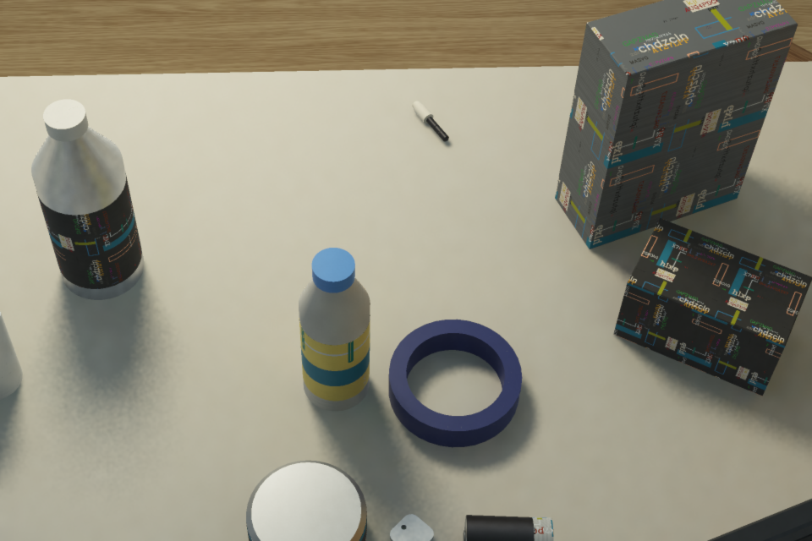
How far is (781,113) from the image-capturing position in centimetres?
122.5

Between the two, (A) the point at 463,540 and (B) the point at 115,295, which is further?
(B) the point at 115,295

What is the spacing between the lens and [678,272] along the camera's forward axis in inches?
40.00

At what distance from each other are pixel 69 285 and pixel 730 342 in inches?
20.73

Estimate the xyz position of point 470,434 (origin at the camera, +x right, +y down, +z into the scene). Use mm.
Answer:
(48, 122, 985)

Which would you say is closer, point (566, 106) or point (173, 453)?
point (173, 453)

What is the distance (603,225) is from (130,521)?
450mm

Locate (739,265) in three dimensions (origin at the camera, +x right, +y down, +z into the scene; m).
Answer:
(0.259, -0.004, 1.022)

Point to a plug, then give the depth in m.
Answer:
[429, 119], 1.196 m

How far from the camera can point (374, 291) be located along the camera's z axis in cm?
108.6

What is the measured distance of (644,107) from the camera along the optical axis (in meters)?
0.996

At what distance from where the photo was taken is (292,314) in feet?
3.508

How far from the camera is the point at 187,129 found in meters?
1.191

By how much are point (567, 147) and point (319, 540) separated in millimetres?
394

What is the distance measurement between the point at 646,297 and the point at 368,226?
9.97 inches

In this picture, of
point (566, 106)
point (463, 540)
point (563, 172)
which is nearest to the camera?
point (463, 540)

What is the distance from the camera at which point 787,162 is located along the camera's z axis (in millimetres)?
1187

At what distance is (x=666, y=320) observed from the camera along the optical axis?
102.1cm

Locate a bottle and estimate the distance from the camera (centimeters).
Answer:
(86, 205), 98.1 centimeters
